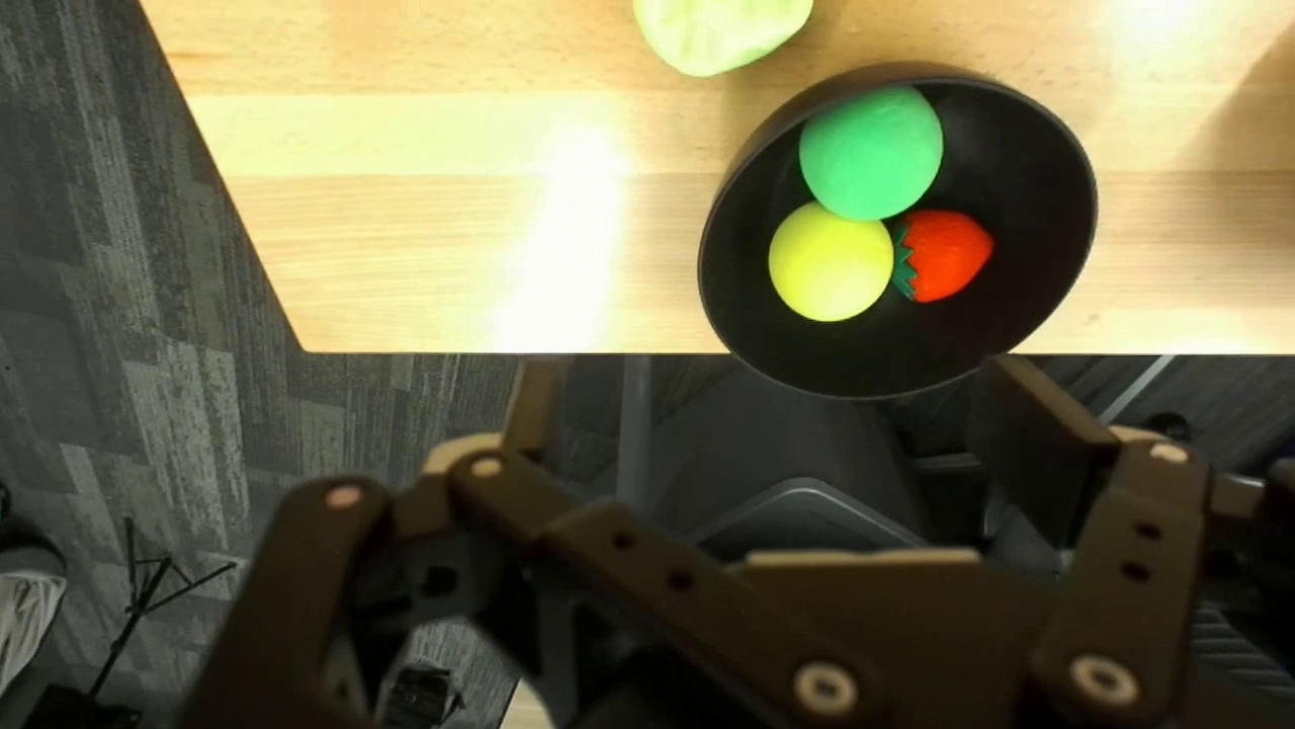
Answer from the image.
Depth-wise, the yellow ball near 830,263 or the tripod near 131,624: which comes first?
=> the yellow ball
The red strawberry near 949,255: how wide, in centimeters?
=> 4.1 centimeters
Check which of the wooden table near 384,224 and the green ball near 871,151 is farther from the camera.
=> the wooden table
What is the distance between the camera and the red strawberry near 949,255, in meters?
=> 0.350 meters
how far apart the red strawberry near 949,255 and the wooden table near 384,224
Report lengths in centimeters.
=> 28.7 centimeters
